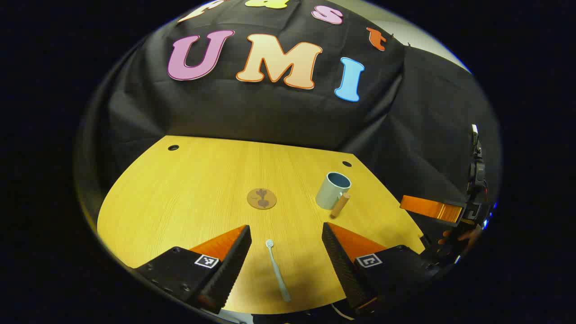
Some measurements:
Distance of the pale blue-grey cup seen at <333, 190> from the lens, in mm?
I'd say 364 millimeters.
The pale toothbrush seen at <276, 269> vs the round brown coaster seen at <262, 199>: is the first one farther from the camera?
no
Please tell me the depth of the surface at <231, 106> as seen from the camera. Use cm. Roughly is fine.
Its depth is about 55 centimeters.
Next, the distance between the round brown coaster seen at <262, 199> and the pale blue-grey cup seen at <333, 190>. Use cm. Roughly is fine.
About 20 centimeters apart.
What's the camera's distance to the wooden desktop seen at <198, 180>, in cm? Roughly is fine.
38 centimeters from the camera.
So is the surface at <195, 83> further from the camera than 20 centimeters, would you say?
yes
